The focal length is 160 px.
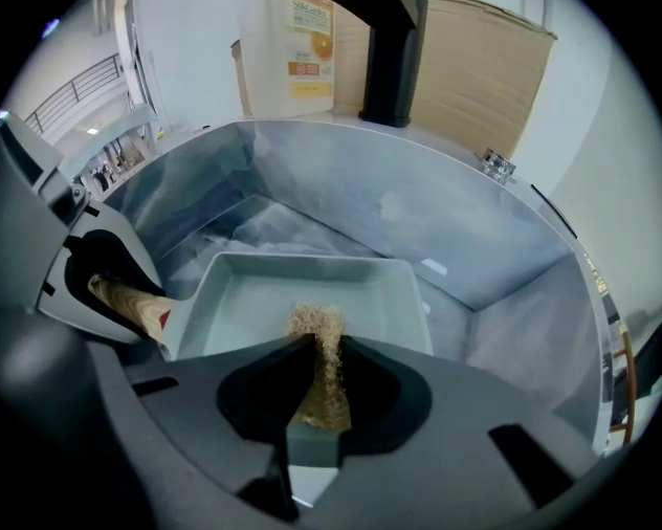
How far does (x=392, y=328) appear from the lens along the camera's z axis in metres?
0.139

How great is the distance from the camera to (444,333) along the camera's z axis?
0.144 m

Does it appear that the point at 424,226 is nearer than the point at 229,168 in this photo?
Yes

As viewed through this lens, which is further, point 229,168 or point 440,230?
point 229,168

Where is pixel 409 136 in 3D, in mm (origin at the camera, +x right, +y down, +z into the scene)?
(64, -104, 100)

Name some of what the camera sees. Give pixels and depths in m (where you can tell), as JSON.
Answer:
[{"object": "pan floor", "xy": [261, 301], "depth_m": 0.156}, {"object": "tan scrub sponge", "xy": [323, 360], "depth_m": 0.099}, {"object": "handle", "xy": [132, 301]}]

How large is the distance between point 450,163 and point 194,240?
0.324 meters

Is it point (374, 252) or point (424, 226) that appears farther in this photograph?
point (374, 252)

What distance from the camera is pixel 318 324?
4.31 inches

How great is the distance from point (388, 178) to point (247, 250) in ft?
0.609

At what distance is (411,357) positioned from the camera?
0.065 metres

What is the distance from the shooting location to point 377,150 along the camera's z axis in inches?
4.28

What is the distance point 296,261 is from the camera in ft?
0.500

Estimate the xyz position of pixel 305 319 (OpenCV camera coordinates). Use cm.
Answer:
(-2.0, 4.2, 11.6)

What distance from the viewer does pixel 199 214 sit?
205mm

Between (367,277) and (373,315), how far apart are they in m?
0.040

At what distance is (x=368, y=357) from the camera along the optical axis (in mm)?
71

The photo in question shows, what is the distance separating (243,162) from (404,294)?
1.005ft
